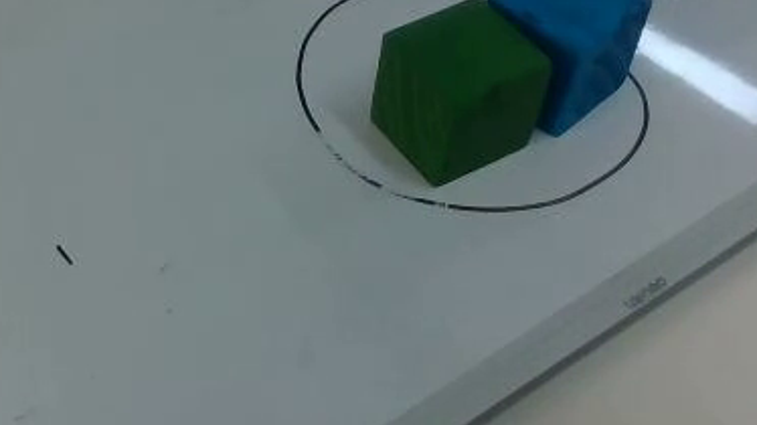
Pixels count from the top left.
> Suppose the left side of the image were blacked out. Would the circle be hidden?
no
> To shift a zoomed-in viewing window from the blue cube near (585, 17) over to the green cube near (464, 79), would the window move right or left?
left
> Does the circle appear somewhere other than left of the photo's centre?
yes
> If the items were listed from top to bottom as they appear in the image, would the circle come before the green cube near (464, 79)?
no
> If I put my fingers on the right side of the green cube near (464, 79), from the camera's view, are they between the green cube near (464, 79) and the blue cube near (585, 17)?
yes
